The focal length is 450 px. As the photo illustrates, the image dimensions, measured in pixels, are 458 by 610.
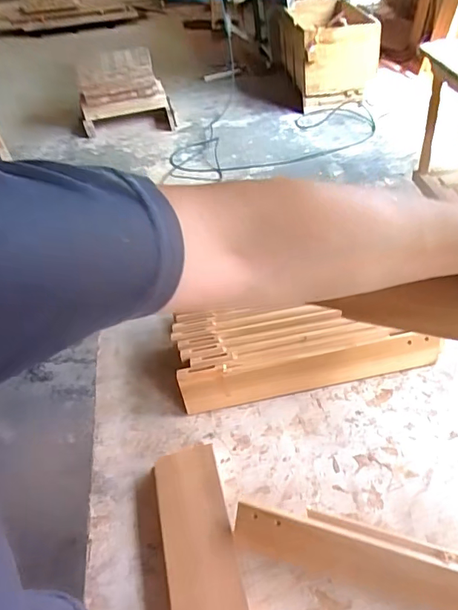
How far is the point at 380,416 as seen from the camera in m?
0.691

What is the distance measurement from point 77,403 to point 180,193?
1791mm

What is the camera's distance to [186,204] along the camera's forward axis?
302mm

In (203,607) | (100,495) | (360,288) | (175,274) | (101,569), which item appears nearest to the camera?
(175,274)

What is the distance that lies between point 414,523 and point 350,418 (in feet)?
0.638

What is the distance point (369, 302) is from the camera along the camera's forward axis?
46.2 cm

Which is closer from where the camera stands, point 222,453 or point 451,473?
point 451,473

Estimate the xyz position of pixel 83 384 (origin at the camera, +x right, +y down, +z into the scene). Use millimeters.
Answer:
(-606, 361, 2032)

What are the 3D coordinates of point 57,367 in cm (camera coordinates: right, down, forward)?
(-72.8, 29.8, 209.3)

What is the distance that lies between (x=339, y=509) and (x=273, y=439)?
0.507 ft

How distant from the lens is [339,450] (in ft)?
2.155

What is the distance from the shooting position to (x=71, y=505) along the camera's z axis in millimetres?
1663

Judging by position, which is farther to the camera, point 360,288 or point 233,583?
point 233,583

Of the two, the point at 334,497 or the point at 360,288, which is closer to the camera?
the point at 360,288

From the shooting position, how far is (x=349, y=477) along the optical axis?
616mm

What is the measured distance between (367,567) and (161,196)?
1.570ft

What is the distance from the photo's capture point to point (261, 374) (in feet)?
2.429

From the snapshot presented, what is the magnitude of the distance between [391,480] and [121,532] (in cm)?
39.0

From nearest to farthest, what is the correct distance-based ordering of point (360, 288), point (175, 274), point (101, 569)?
point (175, 274)
point (360, 288)
point (101, 569)

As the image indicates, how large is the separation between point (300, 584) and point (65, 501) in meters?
1.394

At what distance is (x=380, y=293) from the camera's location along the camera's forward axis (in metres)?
0.454

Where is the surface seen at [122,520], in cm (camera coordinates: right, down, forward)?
(-15.0, 31.1, 63.6)

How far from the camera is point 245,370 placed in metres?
0.737
